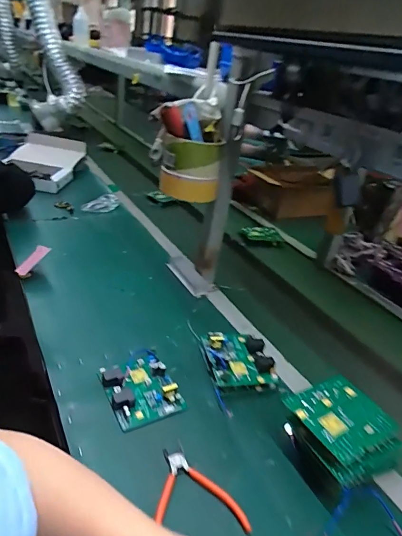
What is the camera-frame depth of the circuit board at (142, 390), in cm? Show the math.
Opposite edges: (135, 352), (163, 418)
Actual span parallel to the image plane ~ 12.2 cm
Apparent span = sqrt((163 - 135)**2 + (418 - 352)**2) = 72 px
Focal length ~ 380 px
Depth = focal length * actual span / apparent span = 380 * 12.2 / 72 = 64.4 cm
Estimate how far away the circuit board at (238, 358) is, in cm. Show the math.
Opposite edges: (205, 361), (274, 361)
Actual span parallel to the image plane ~ 13.1 cm
Apparent span = 274 - 205 = 69 px
Depth = focal length * actual span / apparent span = 380 * 13.1 / 69 = 72.1 cm
